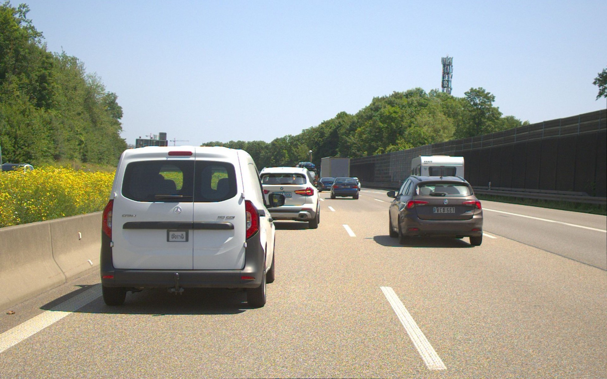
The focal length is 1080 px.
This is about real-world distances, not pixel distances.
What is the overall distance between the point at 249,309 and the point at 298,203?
1700 centimetres

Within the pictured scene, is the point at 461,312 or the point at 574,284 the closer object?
the point at 461,312

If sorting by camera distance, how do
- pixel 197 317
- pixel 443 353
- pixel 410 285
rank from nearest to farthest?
pixel 443 353
pixel 197 317
pixel 410 285

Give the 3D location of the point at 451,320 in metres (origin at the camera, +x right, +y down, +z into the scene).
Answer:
(1.60, 1.43, 11.55)

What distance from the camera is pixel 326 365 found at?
8.77 meters

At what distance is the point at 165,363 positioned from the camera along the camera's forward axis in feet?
28.7

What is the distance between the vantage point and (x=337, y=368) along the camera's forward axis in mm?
8586

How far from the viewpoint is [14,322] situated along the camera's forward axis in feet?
36.3

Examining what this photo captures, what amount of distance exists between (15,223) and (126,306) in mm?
2623

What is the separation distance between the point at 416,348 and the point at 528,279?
6.91 m

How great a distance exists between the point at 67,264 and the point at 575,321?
6.83m

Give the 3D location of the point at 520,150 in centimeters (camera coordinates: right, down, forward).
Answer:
(1515, -240, 7484)

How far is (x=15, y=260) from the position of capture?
1233 centimetres

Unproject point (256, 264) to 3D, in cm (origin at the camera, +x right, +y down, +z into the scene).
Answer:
(-45, 78, 1087)

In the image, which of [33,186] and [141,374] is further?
[33,186]

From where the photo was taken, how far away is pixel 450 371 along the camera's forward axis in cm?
857

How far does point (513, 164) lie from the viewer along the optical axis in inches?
3021

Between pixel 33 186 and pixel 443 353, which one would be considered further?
pixel 33 186

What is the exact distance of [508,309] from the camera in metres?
12.5

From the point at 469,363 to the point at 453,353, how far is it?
0.46 meters

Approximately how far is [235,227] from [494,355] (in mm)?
2912

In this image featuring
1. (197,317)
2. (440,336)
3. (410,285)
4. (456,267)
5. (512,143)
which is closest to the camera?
(440,336)

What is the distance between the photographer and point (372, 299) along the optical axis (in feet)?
43.8
